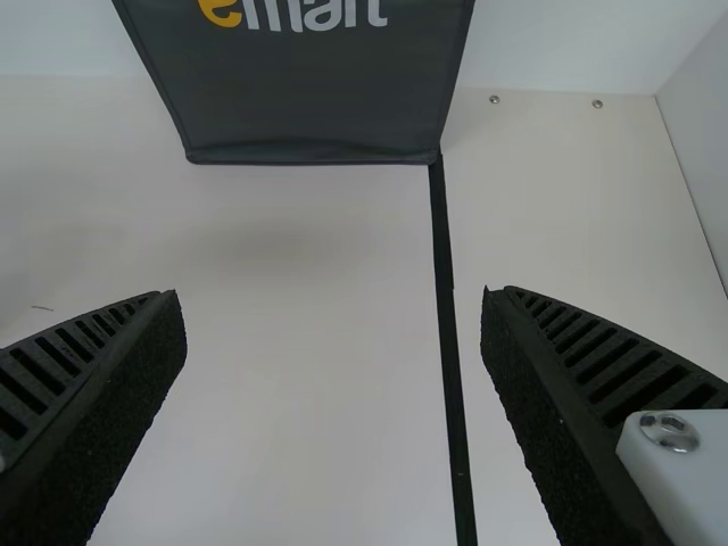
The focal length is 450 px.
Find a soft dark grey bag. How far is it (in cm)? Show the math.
Position in the image: (308, 102)
Edges: (154, 82), (455, 82)
Size in pixels = 455 - 154 = 301 px
Real size ≈ 29.1 cm
Depth = focal length * real size / size in pixels = 450 * 29.1 / 301 = 43.5 cm
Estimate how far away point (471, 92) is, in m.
0.594
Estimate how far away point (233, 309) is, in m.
0.452
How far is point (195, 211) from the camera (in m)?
0.498
